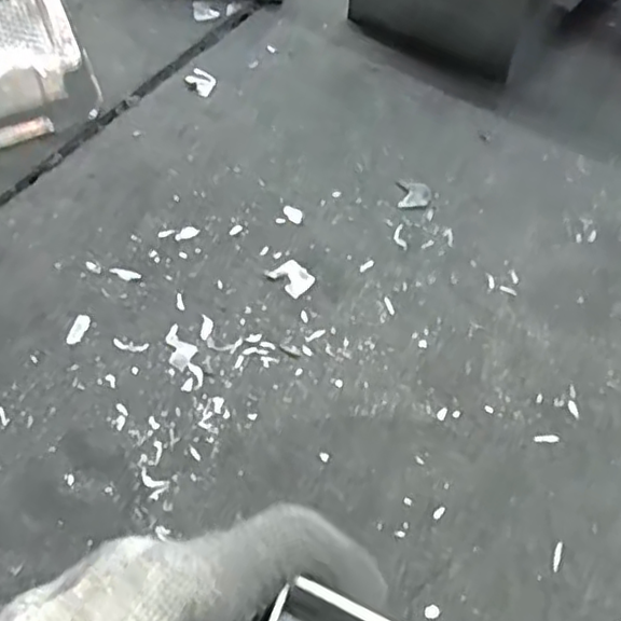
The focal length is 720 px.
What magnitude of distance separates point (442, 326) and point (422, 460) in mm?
75

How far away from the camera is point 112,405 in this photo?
0.355m

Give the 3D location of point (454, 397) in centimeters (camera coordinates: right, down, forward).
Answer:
(7.0, 4.2, 35.9)

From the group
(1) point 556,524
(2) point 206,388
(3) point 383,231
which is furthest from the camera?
(3) point 383,231

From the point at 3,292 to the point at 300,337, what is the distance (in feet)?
0.545

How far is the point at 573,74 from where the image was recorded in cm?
49.0

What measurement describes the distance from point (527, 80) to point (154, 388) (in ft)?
1.062

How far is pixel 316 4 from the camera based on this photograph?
535 mm

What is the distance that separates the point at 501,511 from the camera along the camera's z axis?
329mm

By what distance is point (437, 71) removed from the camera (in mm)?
493

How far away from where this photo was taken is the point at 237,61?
0.494 meters

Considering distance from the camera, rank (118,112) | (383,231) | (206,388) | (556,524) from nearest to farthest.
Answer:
(556,524)
(206,388)
(383,231)
(118,112)

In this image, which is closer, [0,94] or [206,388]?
[206,388]

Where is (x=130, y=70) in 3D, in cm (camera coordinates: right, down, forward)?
(-12.3, -16.5, 48.1)

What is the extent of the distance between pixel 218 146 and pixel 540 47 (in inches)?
9.47

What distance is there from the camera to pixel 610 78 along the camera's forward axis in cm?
48.8

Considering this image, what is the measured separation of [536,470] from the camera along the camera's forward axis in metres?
0.339

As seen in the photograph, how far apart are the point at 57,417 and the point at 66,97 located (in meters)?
0.220

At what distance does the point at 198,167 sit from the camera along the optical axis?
439mm

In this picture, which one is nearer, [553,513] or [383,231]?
[553,513]

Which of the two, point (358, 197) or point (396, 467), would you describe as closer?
point (396, 467)

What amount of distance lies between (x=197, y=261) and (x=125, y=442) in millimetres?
111

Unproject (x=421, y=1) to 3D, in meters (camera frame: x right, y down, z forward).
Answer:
(0.072, -0.200, 0.459)
